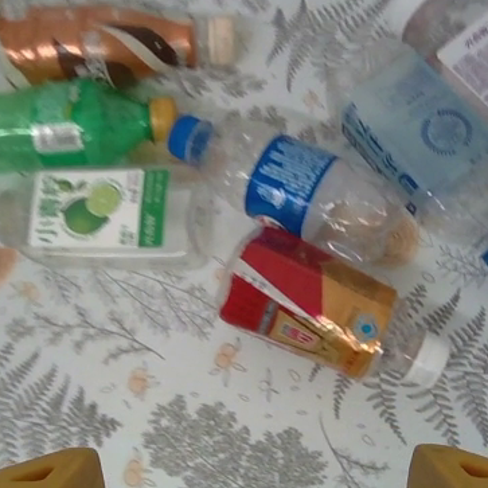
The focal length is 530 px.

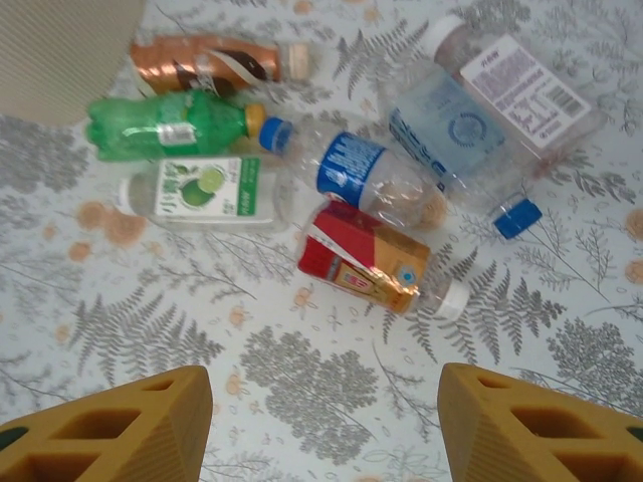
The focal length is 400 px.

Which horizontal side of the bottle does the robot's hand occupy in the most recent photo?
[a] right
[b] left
[a] right
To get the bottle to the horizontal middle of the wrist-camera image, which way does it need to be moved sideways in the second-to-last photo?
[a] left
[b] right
[b] right
